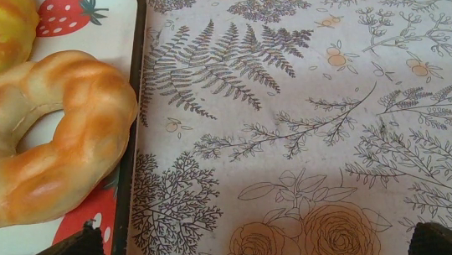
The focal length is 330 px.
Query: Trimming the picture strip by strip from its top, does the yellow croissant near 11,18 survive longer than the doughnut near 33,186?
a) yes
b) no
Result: b
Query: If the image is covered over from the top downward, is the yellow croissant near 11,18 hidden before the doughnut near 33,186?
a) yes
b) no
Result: a
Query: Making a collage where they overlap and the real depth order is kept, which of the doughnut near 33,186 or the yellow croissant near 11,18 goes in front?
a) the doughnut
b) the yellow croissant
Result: a
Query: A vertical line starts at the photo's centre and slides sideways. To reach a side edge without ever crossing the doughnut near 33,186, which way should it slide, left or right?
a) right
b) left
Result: a
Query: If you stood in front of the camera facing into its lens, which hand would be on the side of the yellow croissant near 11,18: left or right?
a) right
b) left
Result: a
